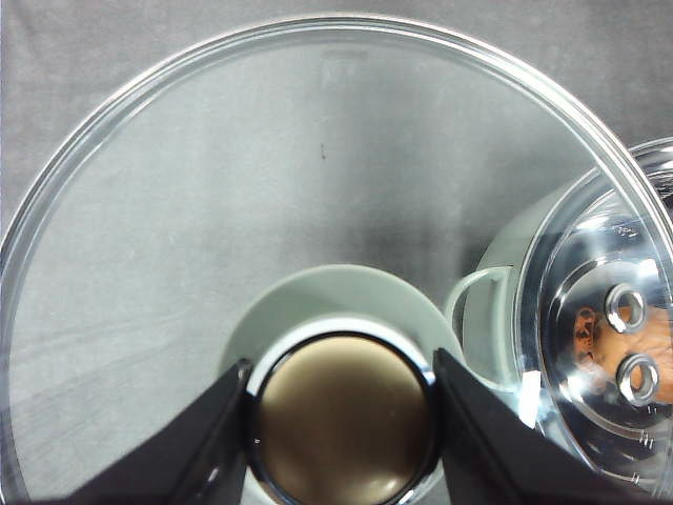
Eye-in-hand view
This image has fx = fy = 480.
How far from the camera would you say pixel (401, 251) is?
It's roughly 42.1 cm from the lens.
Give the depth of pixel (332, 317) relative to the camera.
Depth: 10.2 cm.
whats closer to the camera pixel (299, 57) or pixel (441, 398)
That would be pixel (441, 398).
